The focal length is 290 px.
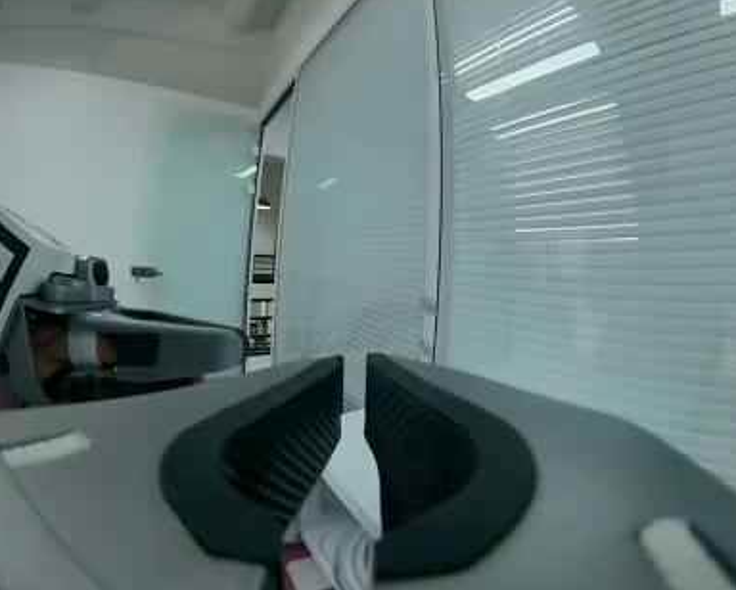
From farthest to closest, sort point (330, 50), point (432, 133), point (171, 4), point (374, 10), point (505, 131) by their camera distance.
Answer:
1. point (171, 4)
2. point (330, 50)
3. point (374, 10)
4. point (432, 133)
5. point (505, 131)

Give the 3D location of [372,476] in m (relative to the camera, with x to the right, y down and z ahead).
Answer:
(0.007, 0.233, 0.362)

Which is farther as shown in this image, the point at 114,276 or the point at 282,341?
the point at 114,276

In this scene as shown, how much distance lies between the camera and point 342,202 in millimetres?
1017

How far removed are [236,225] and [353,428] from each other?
2393mm

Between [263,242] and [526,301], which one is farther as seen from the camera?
[263,242]

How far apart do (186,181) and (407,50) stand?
87.69 inches

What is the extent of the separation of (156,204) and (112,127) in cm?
79.4

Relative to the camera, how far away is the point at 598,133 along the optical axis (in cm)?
34.5

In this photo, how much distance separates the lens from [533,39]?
38.5 centimetres

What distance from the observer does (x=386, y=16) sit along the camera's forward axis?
73.8cm

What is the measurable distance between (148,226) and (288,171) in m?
1.45

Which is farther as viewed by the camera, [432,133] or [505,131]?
[432,133]

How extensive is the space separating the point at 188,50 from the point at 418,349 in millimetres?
3256

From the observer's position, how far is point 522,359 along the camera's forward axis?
50.6 cm

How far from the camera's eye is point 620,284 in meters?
0.36

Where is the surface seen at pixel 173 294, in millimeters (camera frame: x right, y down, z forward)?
(-1631, 65, 2204)

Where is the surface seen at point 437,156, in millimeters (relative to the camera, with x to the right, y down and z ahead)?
(169, -320, 614)

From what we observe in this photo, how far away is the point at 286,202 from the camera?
5.070 feet

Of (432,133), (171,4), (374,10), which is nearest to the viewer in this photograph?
(432,133)

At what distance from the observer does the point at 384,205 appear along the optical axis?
0.81 m

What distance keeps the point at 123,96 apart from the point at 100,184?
0.81m

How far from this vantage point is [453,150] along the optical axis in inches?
23.31
